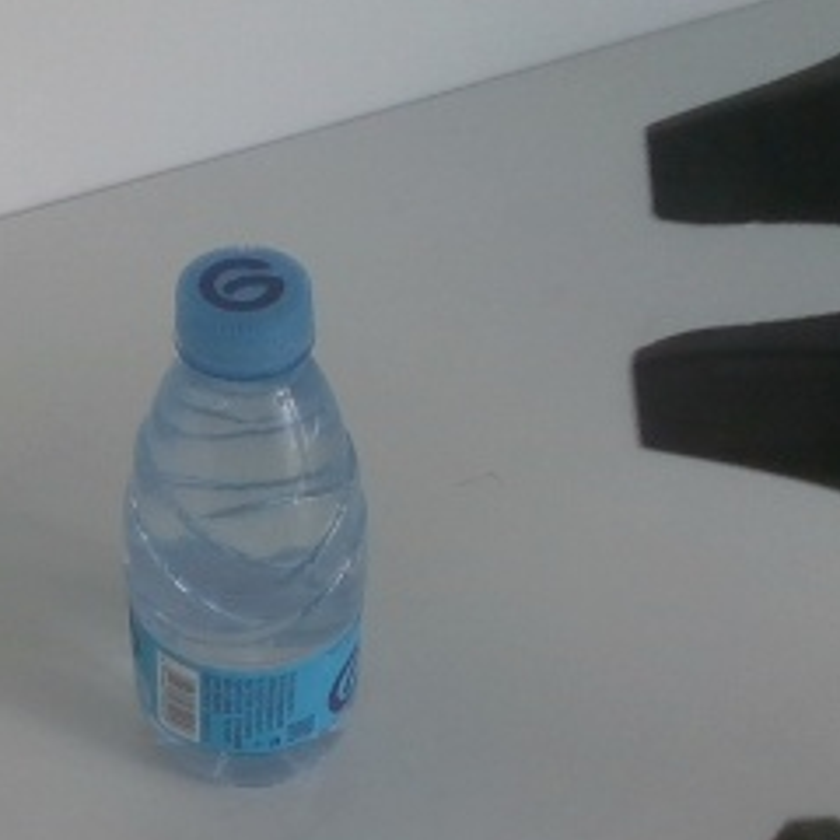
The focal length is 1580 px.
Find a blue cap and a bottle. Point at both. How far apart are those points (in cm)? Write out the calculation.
Blue cap: at (246, 285), depth ≈ 35.9 cm
Bottle: at (246, 498), depth ≈ 38.2 cm
Difference in the image plane ≈ 4.8 cm
Depth difference = 38.2 - 35.9 = 2.3 cm
Total distance = √(difference in the image plane² + depth difference²) = √(4.8² + 2.3²) = 5.3 cm
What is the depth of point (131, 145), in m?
0.655
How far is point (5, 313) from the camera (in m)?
0.614
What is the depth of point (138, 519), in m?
0.405
